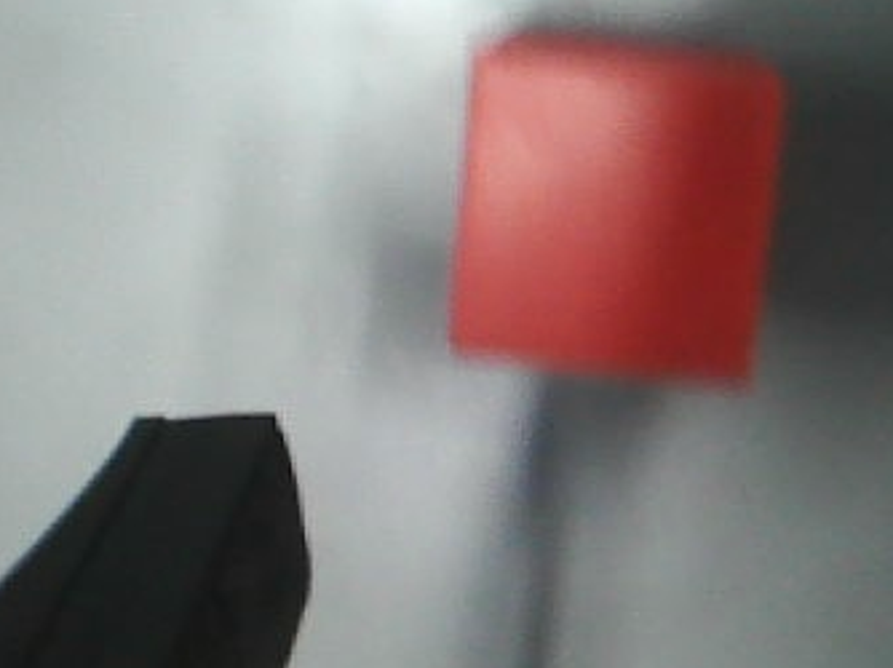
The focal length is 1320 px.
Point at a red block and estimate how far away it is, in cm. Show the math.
Position in the image: (621, 164)
Edges: (600, 372), (633, 44)
Span in pixels = √((633 − 600)² + (372 − 44)²) = 330 px
True span ≈ 4.0 cm
Depth = focal length × true span ÷ span in pixels = 1320 × 4.0 ÷ 330 = 16.0 cm
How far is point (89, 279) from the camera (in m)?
0.205
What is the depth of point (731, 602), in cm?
20.6
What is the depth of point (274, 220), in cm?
20.1
